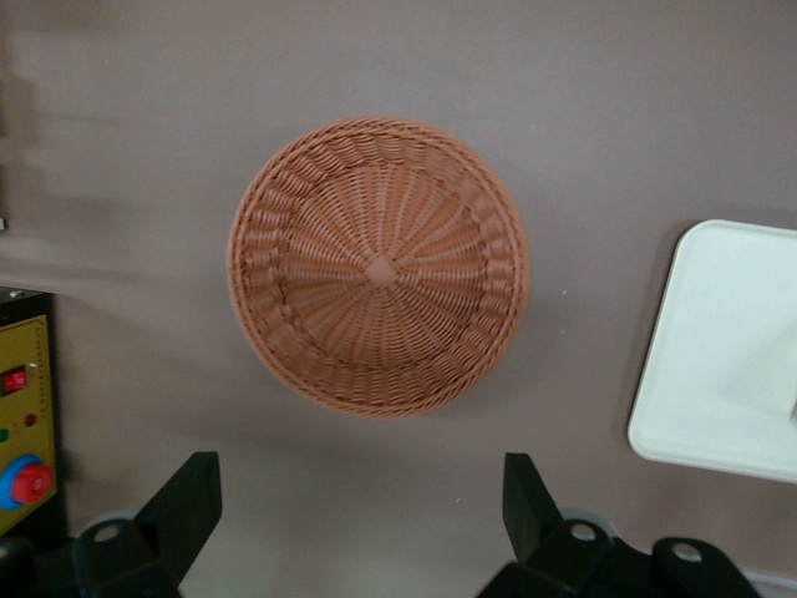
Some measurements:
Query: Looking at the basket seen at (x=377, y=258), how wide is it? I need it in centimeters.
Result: About 29.0 centimeters.
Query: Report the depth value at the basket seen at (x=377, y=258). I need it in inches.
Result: About 19.8 inches.
